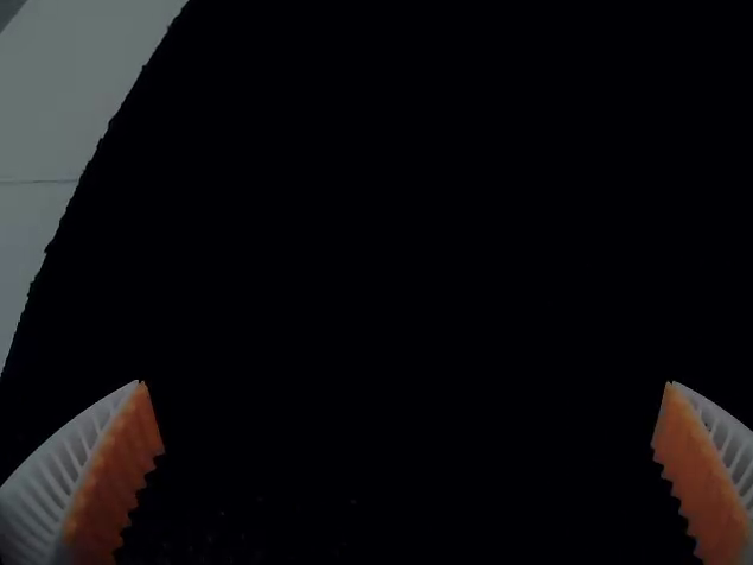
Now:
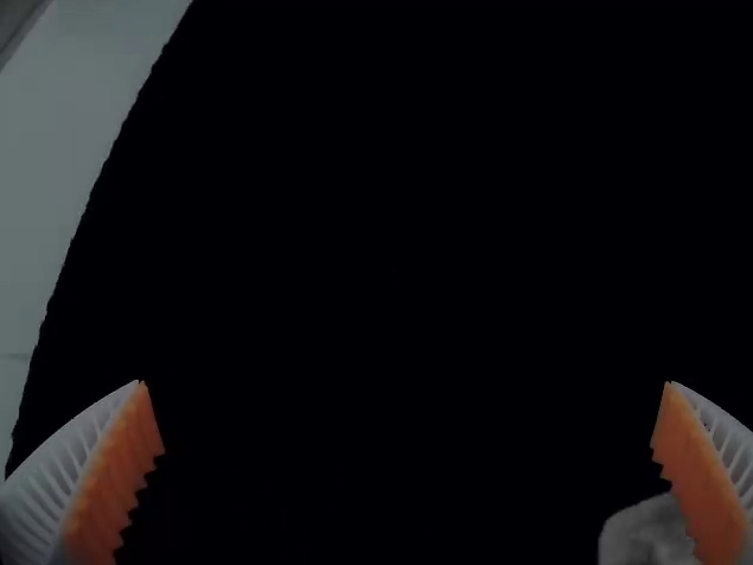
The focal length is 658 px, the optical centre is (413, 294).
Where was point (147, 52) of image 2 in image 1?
out of view
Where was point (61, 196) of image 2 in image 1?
[142, 23]
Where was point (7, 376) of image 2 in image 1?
[53, 191]
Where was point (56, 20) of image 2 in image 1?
out of view
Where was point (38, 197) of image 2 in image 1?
[115, 26]
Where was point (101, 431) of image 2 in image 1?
on the gripper
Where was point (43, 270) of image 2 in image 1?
[113, 86]
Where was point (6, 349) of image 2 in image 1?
[57, 164]
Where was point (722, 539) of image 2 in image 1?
on the gripper
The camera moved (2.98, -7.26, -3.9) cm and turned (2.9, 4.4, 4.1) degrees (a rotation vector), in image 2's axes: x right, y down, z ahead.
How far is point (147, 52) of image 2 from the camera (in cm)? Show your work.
Same point in image 1: out of view, so can't triangulate
Estimated depth ~ 45.2 cm
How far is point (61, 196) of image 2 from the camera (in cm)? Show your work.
Same point in image 1: (142, 23)
Lens distortion: too large to triangulate
Estimated depth ~ 37.1 cm
